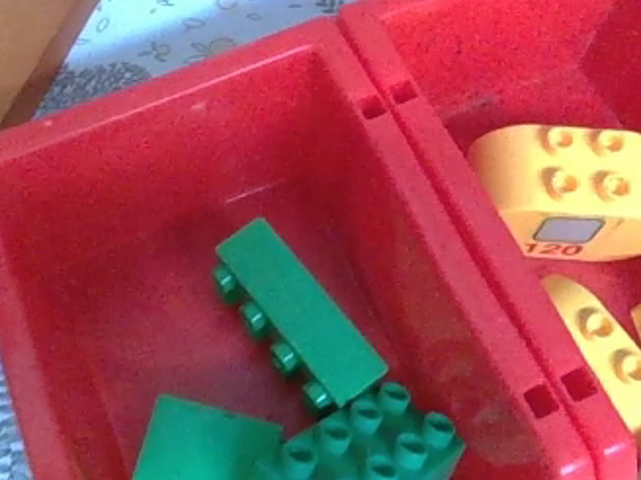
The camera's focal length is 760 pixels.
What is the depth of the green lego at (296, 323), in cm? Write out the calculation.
Real span ≈ 6.3 cm
Edge pixels: (227, 241), (356, 395)
Span in pixels = sqrt((356 - 227)^2 + (395 - 241)^2) = 201 px
Distance from the camera = focal length * real span / span in pixels = 760 * 6.3 / 201 = 23.8 cm
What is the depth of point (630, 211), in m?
0.236
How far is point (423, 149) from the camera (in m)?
0.205
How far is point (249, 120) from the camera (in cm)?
24.1
